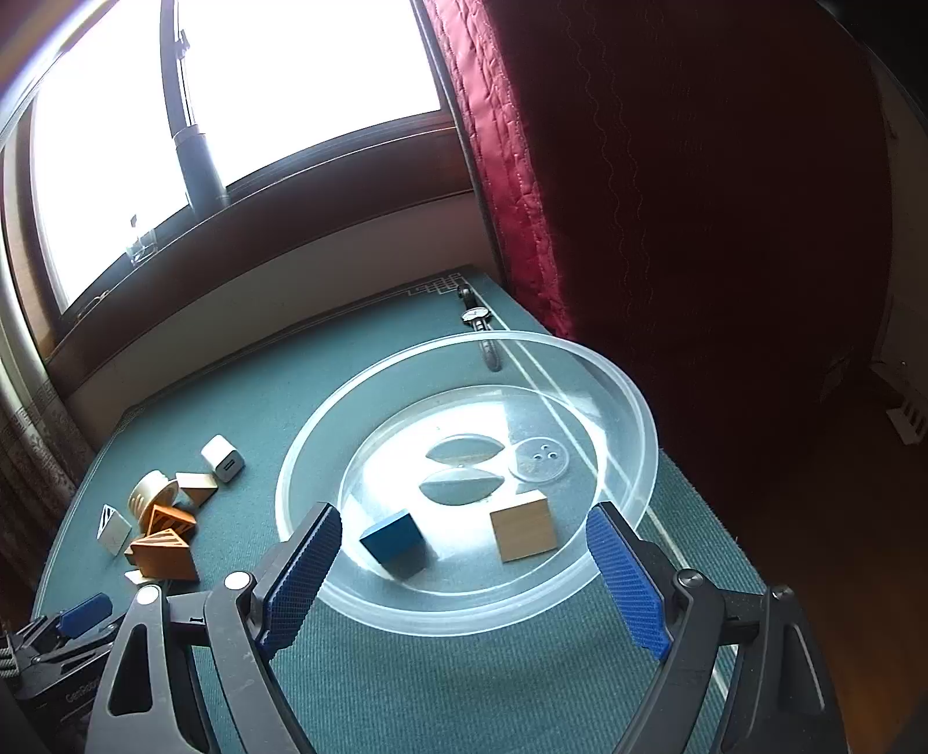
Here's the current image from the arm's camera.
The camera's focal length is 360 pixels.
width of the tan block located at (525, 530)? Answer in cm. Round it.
3 centimeters, roughly.
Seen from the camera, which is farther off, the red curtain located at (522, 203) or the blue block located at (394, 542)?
The red curtain is the farther one.
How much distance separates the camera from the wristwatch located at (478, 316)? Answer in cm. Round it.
Close to 37 centimeters.
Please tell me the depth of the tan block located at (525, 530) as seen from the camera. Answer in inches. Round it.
Depth: 7 inches.
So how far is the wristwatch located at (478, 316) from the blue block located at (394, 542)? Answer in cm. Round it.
Approximately 26 centimeters.
